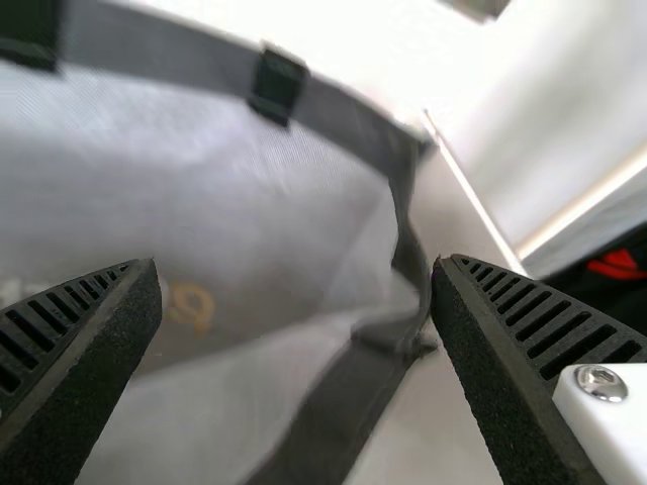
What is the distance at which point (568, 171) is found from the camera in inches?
28.08

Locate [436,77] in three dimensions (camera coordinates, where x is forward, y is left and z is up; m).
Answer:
(0.544, -0.154, 0.227)

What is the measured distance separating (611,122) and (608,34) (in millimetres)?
161

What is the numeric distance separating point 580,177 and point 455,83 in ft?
1.16

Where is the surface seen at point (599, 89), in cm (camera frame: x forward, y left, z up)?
(58.8, -41.3, 22.9)

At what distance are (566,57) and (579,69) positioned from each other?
0.111ft

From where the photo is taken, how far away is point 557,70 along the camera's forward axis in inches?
21.98

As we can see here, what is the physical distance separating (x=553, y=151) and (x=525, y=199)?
0.12 meters

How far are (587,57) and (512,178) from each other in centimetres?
22.2

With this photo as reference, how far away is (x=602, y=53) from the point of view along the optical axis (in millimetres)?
545

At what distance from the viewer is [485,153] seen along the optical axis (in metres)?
0.67

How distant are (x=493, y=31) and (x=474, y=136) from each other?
0.17m

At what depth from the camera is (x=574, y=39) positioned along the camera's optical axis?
527 millimetres

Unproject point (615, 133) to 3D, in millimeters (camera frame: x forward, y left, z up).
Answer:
(654, -485, 180)

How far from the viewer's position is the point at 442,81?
55.0 cm

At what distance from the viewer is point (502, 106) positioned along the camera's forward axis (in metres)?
0.60

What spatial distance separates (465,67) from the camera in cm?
53.8

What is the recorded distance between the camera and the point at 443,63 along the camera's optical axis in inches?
20.81
